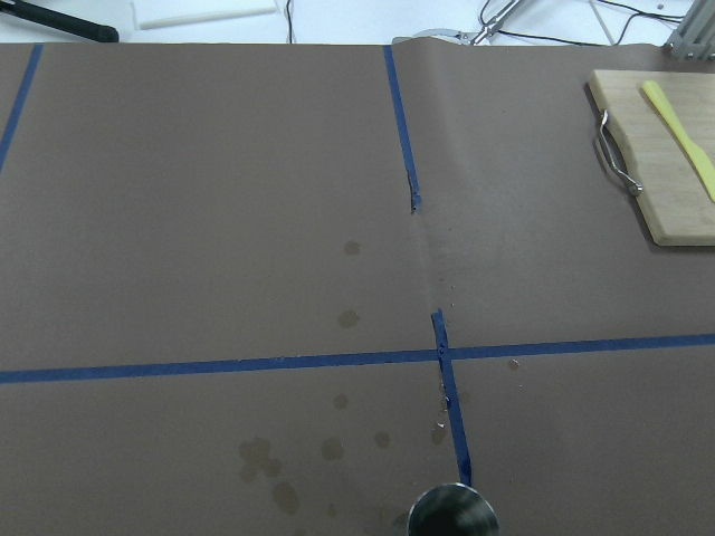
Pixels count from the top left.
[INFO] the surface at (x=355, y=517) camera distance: 36.6 centimeters.
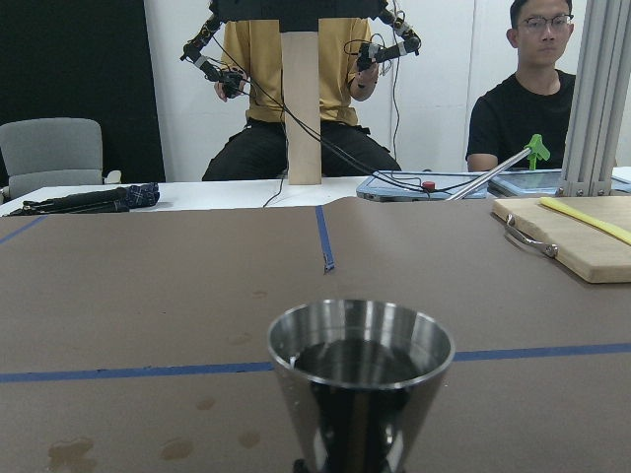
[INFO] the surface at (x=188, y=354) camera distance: 32.7 centimeters.
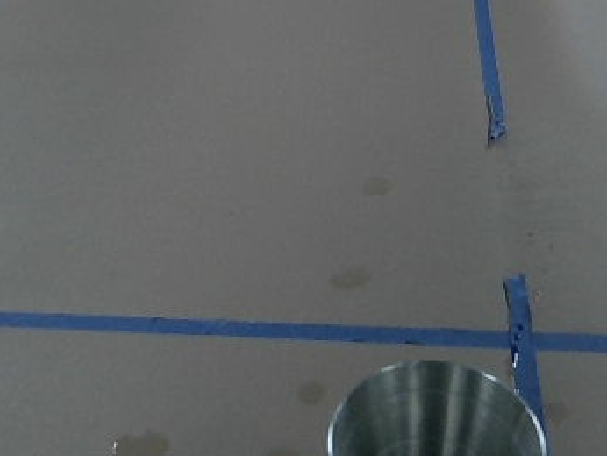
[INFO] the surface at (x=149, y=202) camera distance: 45.1 centimeters.
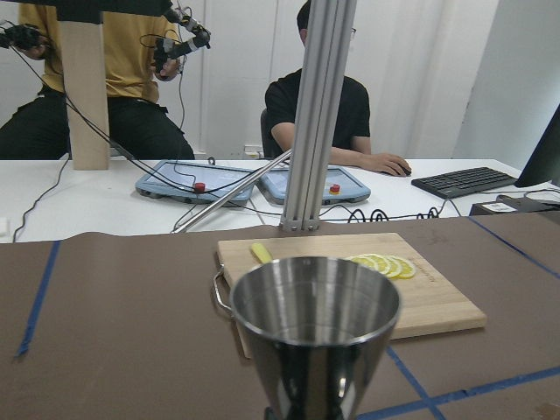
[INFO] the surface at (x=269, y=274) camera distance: 14.4 centimeters.
